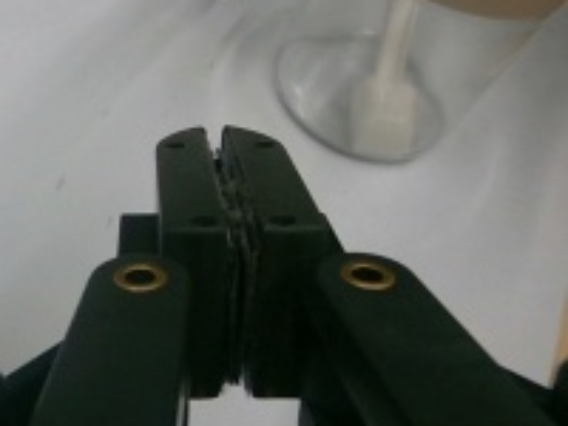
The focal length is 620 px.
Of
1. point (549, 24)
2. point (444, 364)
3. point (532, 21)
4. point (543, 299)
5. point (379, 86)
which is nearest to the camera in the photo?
point (444, 364)

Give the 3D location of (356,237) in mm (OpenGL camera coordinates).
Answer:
(25, -9, -235)

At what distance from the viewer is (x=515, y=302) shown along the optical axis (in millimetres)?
243

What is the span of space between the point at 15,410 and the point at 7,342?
127 millimetres

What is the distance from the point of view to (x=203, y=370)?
8.6 cm

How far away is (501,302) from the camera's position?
0.241 meters

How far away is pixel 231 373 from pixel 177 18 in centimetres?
21.0

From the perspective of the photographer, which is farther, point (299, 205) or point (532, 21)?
point (532, 21)

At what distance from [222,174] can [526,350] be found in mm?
162

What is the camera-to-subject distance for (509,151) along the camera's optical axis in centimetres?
28.6

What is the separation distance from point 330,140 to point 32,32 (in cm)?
12.9

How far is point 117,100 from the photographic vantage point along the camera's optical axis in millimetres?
232

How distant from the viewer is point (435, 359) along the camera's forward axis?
67 millimetres

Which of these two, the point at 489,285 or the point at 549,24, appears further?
the point at 549,24

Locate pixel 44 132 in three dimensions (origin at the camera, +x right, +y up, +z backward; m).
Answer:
(-0.088, 0.030, -0.214)

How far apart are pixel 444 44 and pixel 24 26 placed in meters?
0.160

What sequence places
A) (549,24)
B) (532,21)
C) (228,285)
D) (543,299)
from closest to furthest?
(228,285)
(532,21)
(543,299)
(549,24)

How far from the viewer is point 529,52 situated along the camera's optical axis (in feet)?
1.088

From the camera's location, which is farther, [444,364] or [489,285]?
[489,285]

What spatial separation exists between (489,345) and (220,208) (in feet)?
0.547

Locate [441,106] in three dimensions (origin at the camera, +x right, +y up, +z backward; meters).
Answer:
(0.055, 0.039, -0.234)

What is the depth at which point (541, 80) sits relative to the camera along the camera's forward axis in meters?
0.321

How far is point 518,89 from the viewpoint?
0.312 m
